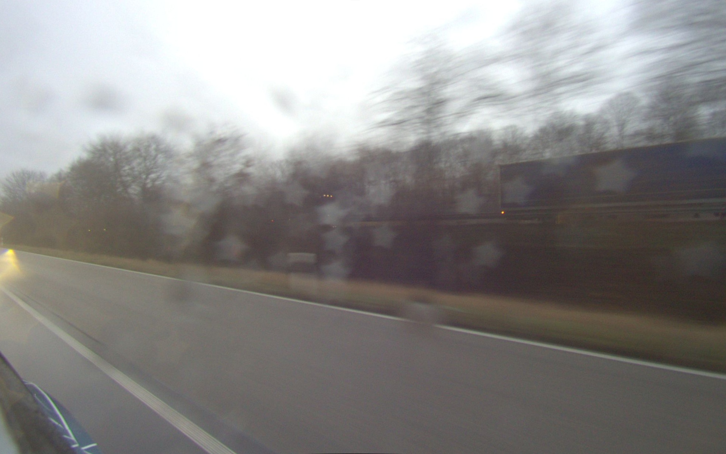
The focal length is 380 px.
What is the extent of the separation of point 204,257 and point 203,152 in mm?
8067

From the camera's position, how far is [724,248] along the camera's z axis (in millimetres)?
7547

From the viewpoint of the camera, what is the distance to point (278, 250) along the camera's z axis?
1654 centimetres

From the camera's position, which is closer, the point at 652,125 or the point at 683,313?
the point at 683,313

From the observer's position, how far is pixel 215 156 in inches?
863

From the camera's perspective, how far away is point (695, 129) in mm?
11570

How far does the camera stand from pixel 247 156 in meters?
23.3

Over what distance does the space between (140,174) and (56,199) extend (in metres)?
22.3

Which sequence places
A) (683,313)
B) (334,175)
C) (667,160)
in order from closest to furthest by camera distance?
(683,313) → (667,160) → (334,175)

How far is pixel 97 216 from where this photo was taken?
34933 millimetres

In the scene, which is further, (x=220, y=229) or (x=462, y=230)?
(x=220, y=229)

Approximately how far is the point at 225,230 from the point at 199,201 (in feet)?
22.1

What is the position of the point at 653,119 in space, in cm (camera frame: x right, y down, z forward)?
(778, -272, 992)

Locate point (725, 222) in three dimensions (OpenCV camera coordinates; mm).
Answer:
(7402, -59, 7583)

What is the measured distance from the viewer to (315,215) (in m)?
16.1

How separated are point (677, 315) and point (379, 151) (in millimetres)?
11134

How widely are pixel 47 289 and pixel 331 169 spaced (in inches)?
489

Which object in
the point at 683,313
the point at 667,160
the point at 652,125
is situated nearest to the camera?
the point at 683,313

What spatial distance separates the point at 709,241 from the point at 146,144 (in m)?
46.1

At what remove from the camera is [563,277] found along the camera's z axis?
1034 cm

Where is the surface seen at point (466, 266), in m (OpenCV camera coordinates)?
(3.05, 1.12, 10.59)

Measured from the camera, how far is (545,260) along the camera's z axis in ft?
33.7

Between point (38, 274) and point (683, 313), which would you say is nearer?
point (683, 313)
